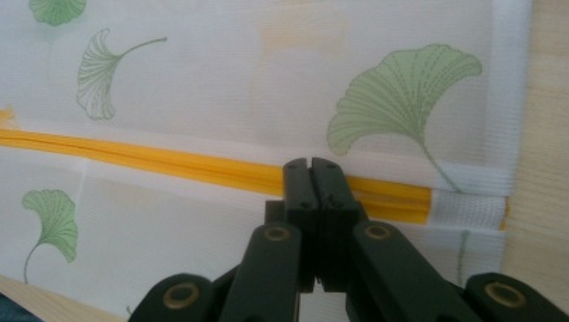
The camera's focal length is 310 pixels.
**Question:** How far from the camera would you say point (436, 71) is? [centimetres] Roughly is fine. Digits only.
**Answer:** 12

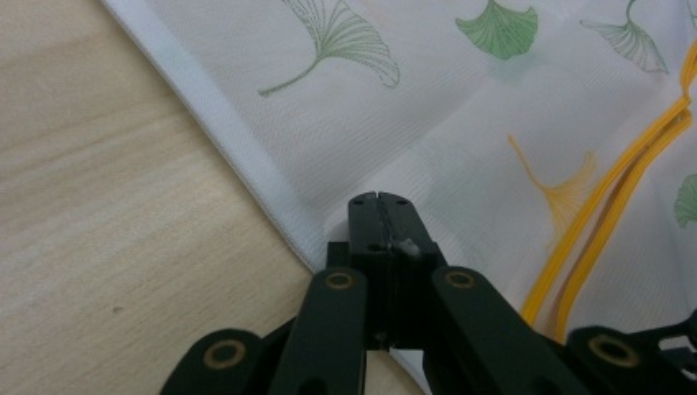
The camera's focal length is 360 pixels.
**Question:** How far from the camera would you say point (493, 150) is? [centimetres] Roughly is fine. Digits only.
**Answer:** 15

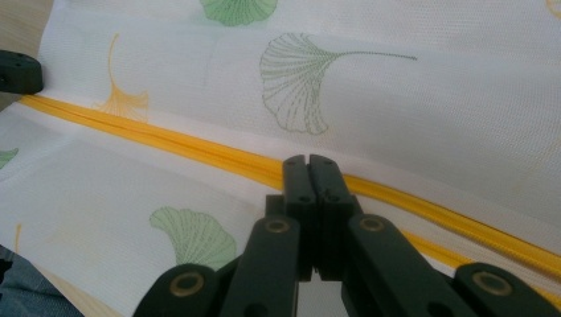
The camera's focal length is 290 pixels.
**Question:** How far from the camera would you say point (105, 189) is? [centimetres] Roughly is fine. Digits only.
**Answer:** 17

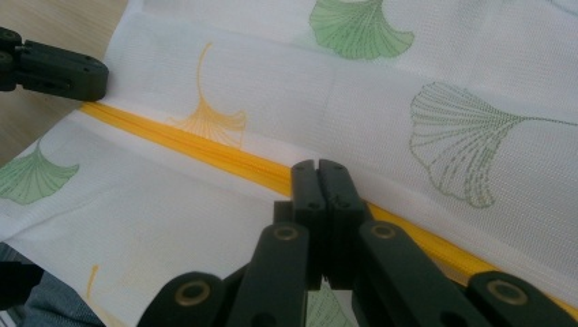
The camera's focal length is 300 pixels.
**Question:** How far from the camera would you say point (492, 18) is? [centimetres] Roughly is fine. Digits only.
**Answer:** 12

